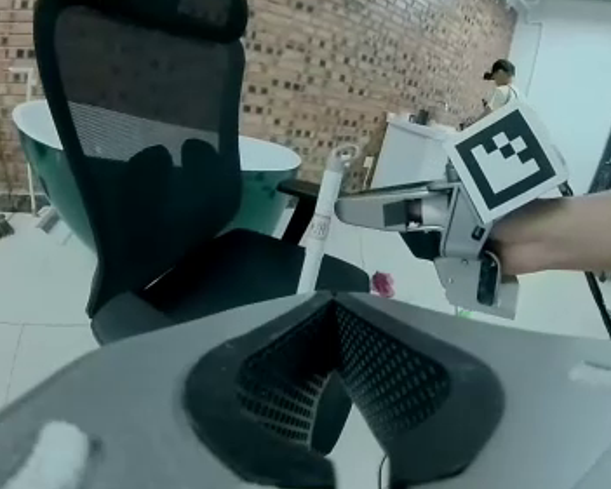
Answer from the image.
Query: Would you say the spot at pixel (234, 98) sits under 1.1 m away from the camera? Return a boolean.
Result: true
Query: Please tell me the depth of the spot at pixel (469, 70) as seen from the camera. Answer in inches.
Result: 73.9 in
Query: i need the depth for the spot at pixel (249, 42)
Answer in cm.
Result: 110.6 cm
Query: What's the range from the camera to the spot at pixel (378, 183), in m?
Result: 2.040 m
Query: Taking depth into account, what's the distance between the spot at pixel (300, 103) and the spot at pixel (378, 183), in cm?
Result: 94.9 cm
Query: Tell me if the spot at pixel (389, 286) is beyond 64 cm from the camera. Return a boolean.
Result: true
